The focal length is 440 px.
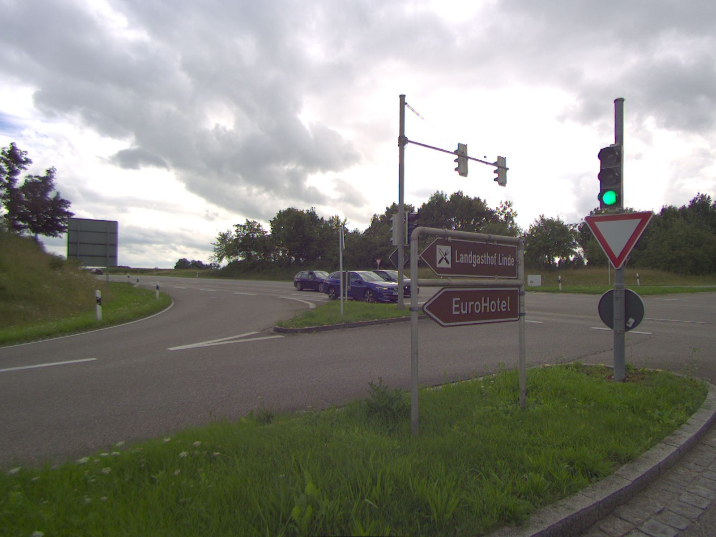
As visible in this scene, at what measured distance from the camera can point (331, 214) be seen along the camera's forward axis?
245ft

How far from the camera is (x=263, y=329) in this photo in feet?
37.2

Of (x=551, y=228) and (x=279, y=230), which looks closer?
(x=551, y=228)

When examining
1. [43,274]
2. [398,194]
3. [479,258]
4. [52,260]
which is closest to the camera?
[479,258]

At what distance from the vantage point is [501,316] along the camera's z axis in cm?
447

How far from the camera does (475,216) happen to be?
228 feet

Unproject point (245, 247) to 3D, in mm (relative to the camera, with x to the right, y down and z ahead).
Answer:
(-19778, -3470, 77283)

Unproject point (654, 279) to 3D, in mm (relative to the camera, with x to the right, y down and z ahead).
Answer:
(3935, 146, 5810)

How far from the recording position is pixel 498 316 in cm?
445

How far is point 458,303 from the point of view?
13.4 feet

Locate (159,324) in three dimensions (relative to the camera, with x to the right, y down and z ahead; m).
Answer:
(-5.85, 1.58, 13.03)

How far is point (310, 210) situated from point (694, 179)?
7126 cm

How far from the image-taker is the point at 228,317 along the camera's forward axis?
14616 millimetres

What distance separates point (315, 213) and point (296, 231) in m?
7.91

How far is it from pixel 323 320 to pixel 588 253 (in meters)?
7.36

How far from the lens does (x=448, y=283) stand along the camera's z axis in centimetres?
401

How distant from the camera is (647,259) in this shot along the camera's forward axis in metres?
5.88

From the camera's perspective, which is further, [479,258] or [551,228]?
[551,228]

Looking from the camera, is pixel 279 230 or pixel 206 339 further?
pixel 279 230

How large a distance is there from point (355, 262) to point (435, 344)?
52373mm

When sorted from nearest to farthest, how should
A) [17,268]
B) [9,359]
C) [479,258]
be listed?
1. [479,258]
2. [9,359]
3. [17,268]

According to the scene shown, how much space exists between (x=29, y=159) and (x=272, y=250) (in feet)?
152

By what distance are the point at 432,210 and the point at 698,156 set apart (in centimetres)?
6472
